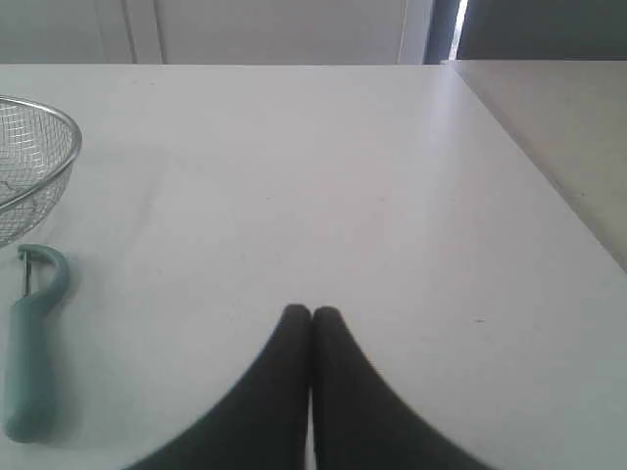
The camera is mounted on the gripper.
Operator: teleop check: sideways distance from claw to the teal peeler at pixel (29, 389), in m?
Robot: 0.148 m left
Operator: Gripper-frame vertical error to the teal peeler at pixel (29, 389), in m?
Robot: 0.106 m down
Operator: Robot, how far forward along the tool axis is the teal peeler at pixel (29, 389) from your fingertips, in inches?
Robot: 4.4 in
